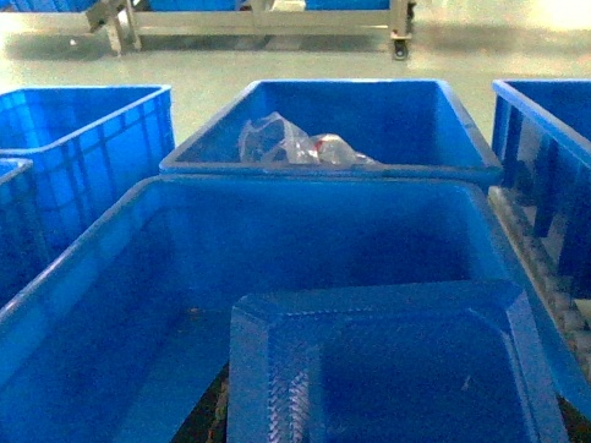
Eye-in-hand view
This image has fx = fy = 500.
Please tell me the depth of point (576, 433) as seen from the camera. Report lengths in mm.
Somewhere near 65 mm.
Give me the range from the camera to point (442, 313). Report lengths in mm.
It's roughly 68 mm from the lens.
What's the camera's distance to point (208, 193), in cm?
That's 50.0 cm.
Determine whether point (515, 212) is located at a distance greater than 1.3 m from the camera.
no
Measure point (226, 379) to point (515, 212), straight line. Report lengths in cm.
Approximately 76.3 cm.
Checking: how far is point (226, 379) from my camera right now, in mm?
It's roughly 71 mm from the lens.
